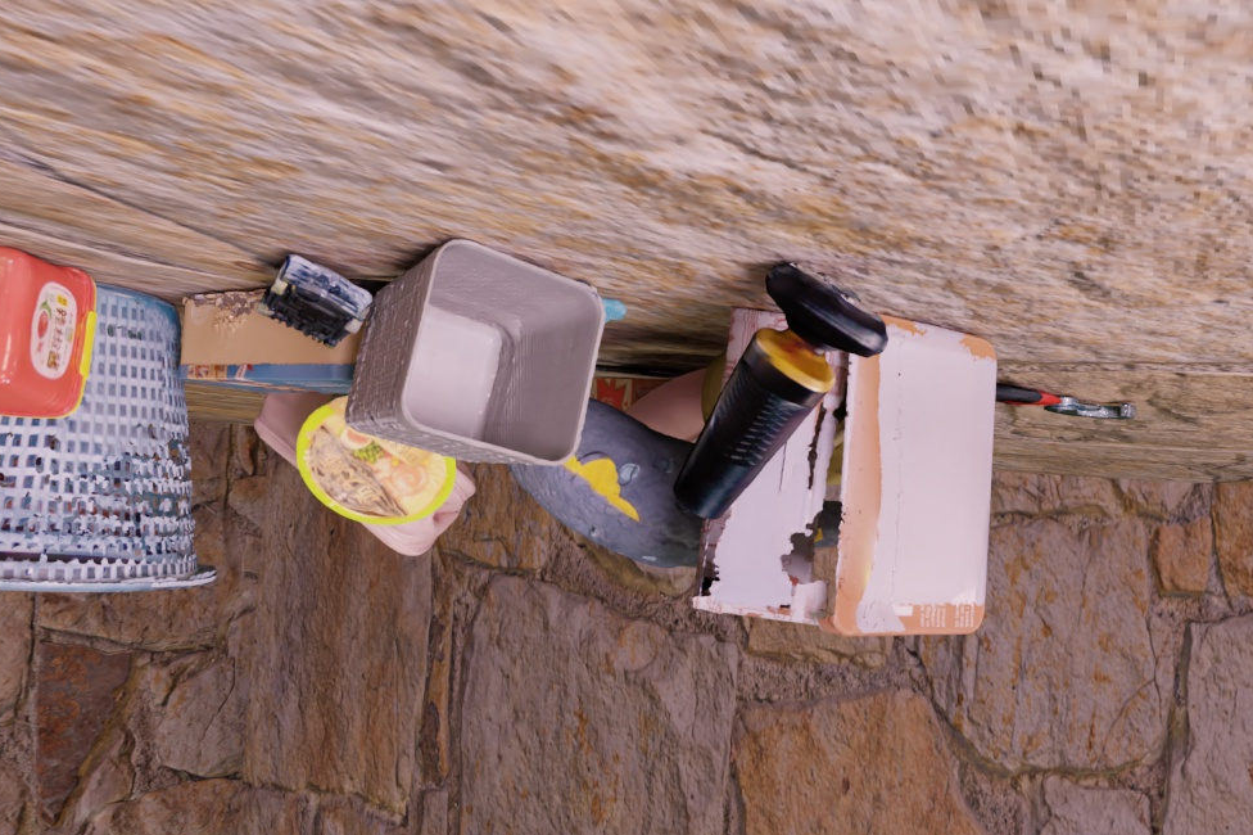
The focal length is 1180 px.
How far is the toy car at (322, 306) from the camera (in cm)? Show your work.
Edge pixels: (274, 280), (361, 325)
Actual span ≈ 5.2 cm
Span in the image = √((361 - 274)² + (325 - 280)²) = 98 px
Distance = focal length × actual span / span in the image = 1180 × 5.2 / 98 = 62.6 cm
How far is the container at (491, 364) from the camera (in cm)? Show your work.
Edge pixels: (368, 322), (591, 386)
Actual span ≈ 11.6 cm
Span in the image = √((591 - 368)² + (386 - 322)²) = 232 px
Distance = focal length × actual span / span in the image = 1180 × 11.6 / 232 = 59.0 cm
